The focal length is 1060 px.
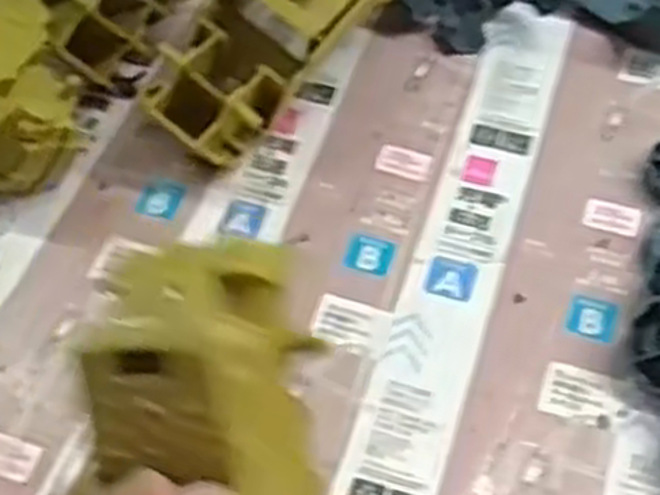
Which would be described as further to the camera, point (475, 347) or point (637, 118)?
point (637, 118)

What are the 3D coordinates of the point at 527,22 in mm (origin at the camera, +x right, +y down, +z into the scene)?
(100, -115, 545)

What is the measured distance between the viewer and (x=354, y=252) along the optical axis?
1.512 feet

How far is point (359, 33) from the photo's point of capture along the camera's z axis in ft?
1.764

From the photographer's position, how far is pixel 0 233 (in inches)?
18.51

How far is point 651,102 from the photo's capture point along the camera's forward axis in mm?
517

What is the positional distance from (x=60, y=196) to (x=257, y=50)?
116 mm

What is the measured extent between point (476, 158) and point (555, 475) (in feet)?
0.516

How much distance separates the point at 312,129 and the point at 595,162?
0.131 m

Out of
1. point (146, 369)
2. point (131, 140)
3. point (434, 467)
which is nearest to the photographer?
point (146, 369)

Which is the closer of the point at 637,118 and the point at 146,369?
the point at 146,369

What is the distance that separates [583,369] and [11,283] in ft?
0.798

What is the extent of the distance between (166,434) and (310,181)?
24.4 cm

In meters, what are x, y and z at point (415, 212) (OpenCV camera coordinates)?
(0.038, -0.016, 0.474)

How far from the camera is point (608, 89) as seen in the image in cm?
52.1

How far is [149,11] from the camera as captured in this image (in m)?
0.508

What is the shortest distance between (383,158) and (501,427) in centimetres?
14.2

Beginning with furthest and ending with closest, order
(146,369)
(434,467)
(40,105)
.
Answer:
(40,105)
(434,467)
(146,369)

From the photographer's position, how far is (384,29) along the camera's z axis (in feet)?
1.776

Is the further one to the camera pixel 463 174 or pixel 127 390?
pixel 463 174

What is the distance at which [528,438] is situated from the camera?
41.1 cm

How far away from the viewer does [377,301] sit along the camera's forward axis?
0.448m

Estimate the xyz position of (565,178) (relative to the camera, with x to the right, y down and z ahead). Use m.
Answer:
(0.107, -0.031, 0.488)
